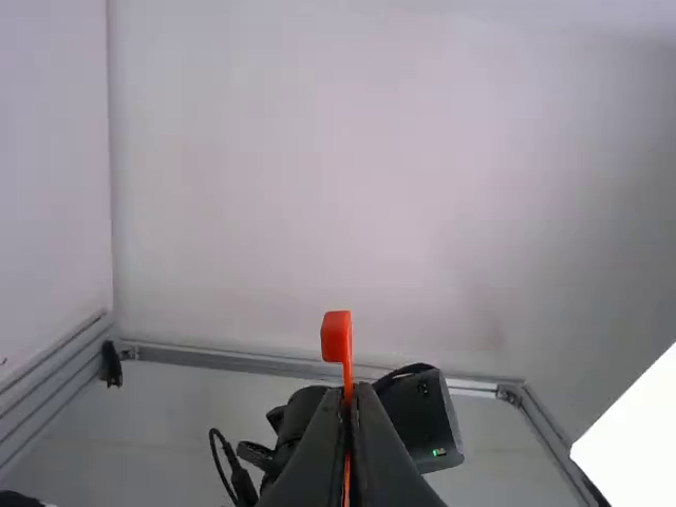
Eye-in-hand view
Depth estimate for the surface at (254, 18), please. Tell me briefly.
Depth: 79.6cm.
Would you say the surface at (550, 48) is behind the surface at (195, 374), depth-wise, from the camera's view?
No.
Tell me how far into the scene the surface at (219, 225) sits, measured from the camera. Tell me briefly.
Around 91.5cm.
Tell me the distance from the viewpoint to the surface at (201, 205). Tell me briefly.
Roughly 90.2cm.
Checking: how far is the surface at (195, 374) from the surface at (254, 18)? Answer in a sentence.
That's roughly 80.7cm.
